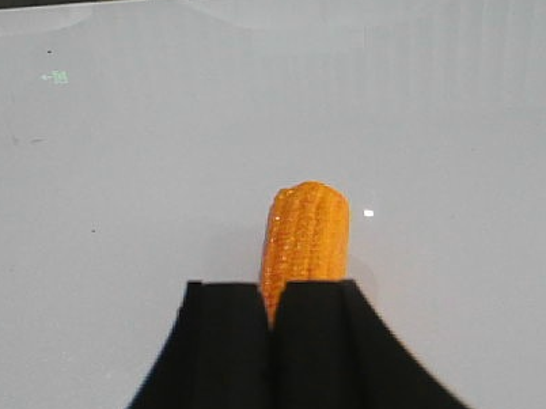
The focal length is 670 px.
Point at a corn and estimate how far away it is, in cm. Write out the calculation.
Pixel: (306, 227)
Edges: (262, 250), (347, 258)
Apparent span = √((347 - 262)² + (258 - 250)²) = 85 px
Real span ≈ 4.6 cm
Distance = focal length · real span / apparent span = 670 · 4.6 / 85 = 36.3 cm
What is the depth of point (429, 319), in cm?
34.4
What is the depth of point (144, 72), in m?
0.68
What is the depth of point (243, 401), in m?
0.09
